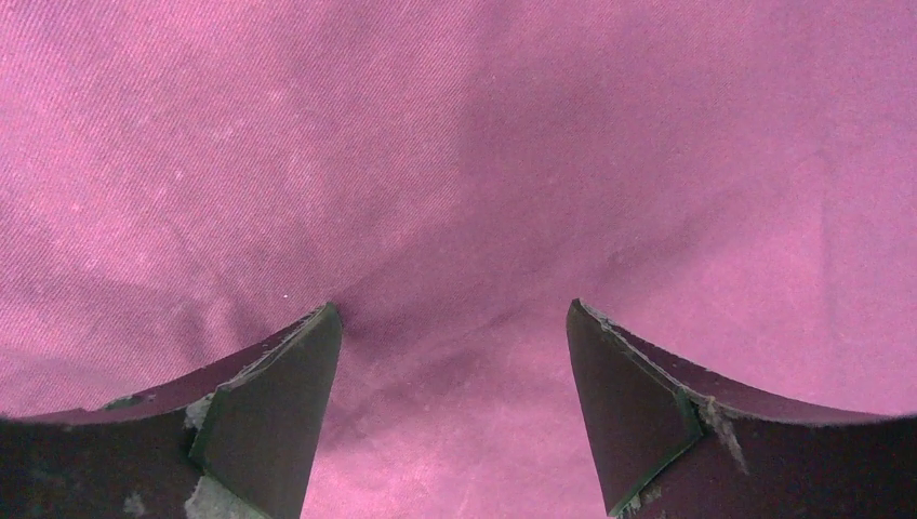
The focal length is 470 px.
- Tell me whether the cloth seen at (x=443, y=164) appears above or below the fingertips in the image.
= above
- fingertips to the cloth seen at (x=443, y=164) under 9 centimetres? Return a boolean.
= true
